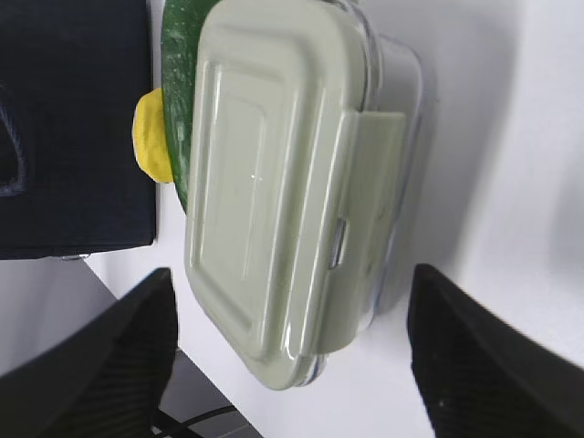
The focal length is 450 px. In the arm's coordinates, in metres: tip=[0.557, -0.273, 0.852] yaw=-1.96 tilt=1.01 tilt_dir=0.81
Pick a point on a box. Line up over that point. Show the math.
Box: pixel (282, 182)
Going straight down, the gripper lands at: (463, 256)
Error right in the image: about -0.025 m
Error up in the image: about 0.030 m
Image right, in the arm's axes = (cos(yaw), sin(yaw)) = (cos(-1.96), sin(-1.96)) = (-0.379, -0.925)
Image up, in the arm's axes = (-sin(yaw), cos(yaw)) = (0.925, -0.379)
Move = error right * image right + error up * image up = -0.025 * (-0.379, -0.925) + 0.030 * (0.925, -0.379) = (0.037, 0.012) m
New position = tip + move = (0.557, -0.273) + (0.037, 0.012) = (0.594, -0.261) m
Length of the move = sqrt(0.037^2 + 0.012^2) = 0.039 m
Lined up before moving (within 0.02 m)? 0.039 >= 0.02, so no
